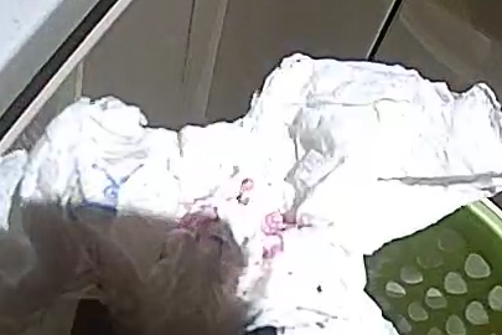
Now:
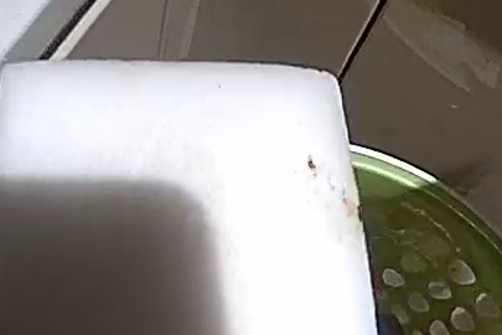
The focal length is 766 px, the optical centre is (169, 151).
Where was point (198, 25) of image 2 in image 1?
[227, 23]
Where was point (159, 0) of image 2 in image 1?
out of view
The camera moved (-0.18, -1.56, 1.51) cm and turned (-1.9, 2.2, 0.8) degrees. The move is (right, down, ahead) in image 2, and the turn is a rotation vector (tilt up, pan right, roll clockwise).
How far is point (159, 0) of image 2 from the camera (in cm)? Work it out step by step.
In image 1: out of view, so can't triangulate
Depth ≈ 30.6 cm
